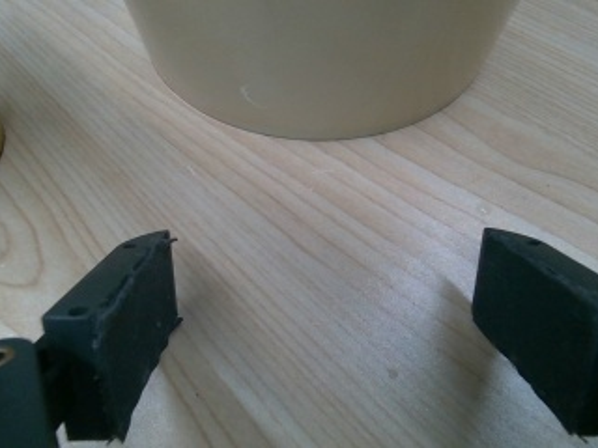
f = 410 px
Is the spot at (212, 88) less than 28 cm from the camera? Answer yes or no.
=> Yes.
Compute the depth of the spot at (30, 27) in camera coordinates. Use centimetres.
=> 15.7 cm.
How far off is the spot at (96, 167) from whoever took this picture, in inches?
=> 4.9 in.
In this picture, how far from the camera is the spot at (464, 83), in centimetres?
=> 13.4 cm.
